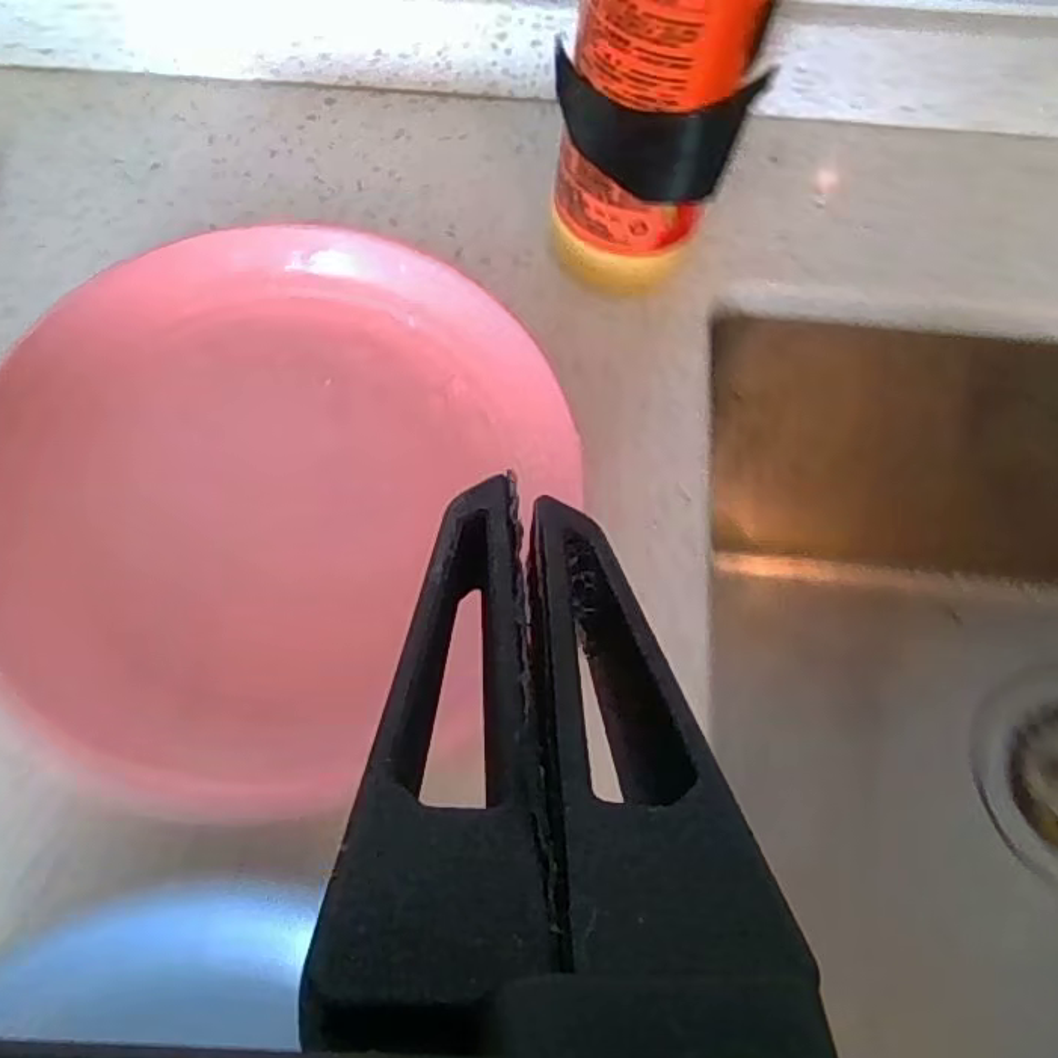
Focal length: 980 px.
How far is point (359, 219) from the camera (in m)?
0.38
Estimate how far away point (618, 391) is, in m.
0.34
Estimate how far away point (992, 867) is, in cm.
47.5
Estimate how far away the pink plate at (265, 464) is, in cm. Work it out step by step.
True size ≈ 20.0 cm
Endpoints: (54, 741), (425, 257)
Size in the image = sqrt((425 - 54)^2 + (741 - 257)^2) = 610 px
Depth = focal length * true size / size in the image = 980 * 20.0 / 610 = 32.1 cm
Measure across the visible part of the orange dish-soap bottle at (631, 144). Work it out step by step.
True size ≈ 5.5 cm
Endpoints: (563, 142), (732, 147)
Size in the image = sqrt((732 - 563)^2 + (147 - 142)^2) = 169 px
